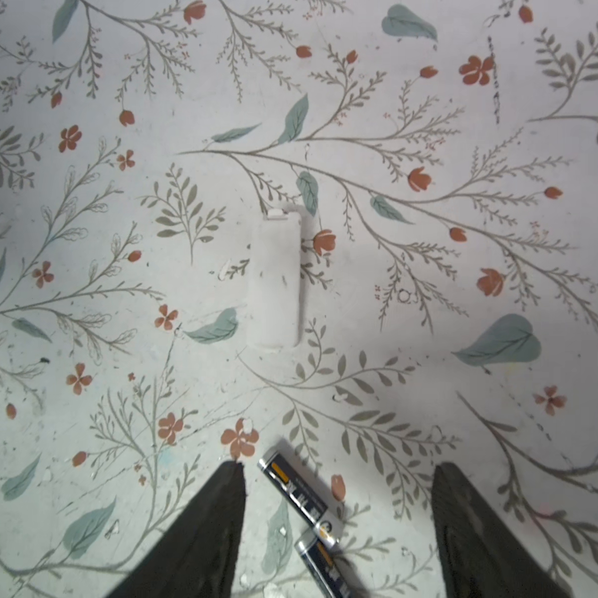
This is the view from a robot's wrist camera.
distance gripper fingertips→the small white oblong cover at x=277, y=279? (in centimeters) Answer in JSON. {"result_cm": 9}
